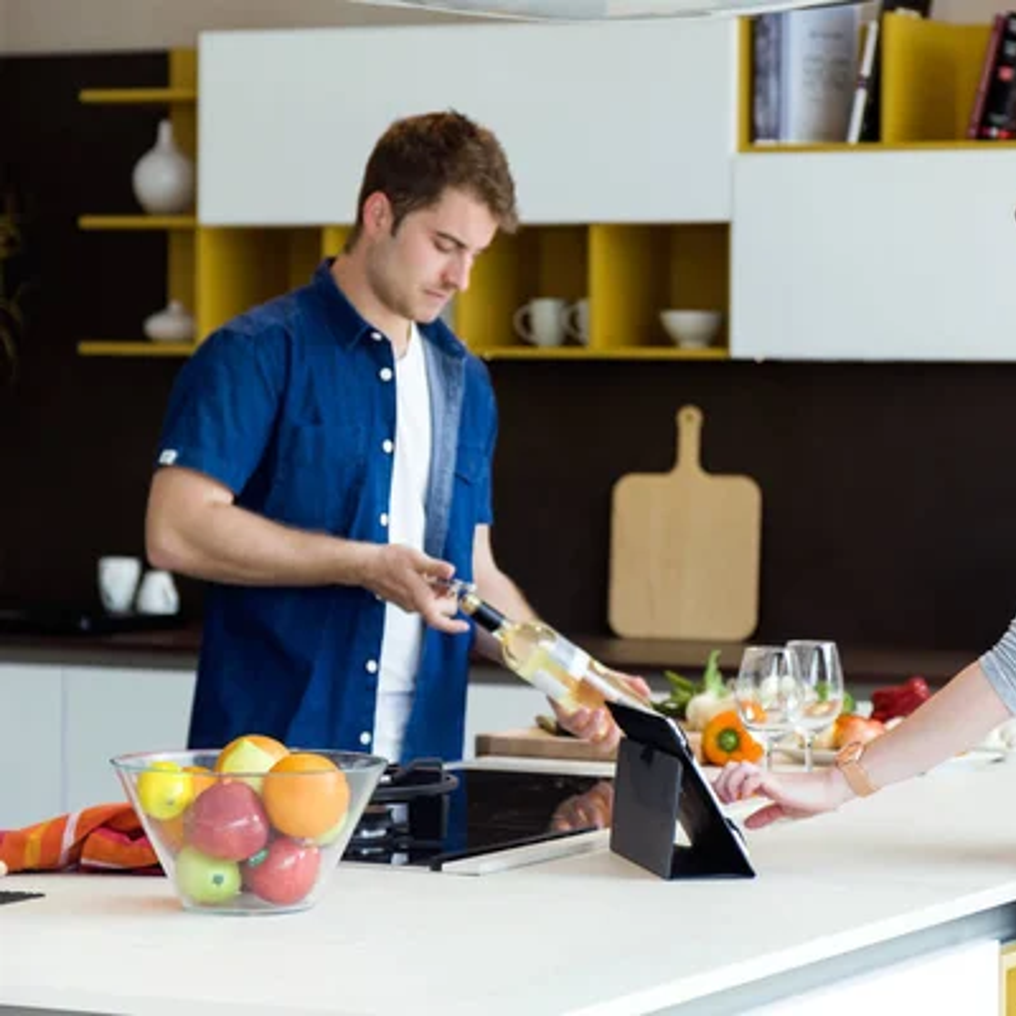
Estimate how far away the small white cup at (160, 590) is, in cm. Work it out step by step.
Endpoints: (157, 569), (157, 616)
Real span: about 10.4 cm
Span in the image = 616 - 569 = 47 px
Focal length: about 2500 px
Distance = focal length * real span / span in the image = 2500 * 10.4 / 47 = 553.2 cm
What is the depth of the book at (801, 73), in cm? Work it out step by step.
Endpoints: (807, 7), (807, 144)
Real span: about 27.7 cm
Span in the image = 144 - 7 = 137 px
Distance = focal length * real span / span in the image = 2500 * 27.7 / 137 = 505.5 cm
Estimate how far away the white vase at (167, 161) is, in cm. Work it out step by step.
Endpoints: (163, 118), (163, 214)
Real span: about 21.3 cm
Span in the image = 214 - 118 = 96 px
Distance = focal length * real span / span in the image = 2500 * 21.3 / 96 = 554.7 cm
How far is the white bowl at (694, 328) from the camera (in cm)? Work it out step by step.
Endpoints: (659, 319), (722, 320)
Real span: about 13.3 cm
Span in the image = sqrt((722 - 659)^2 + (320 - 319)^2) = 63 px
Distance = focal length * real span / span in the image = 2500 * 13.3 / 63 = 527.8 cm
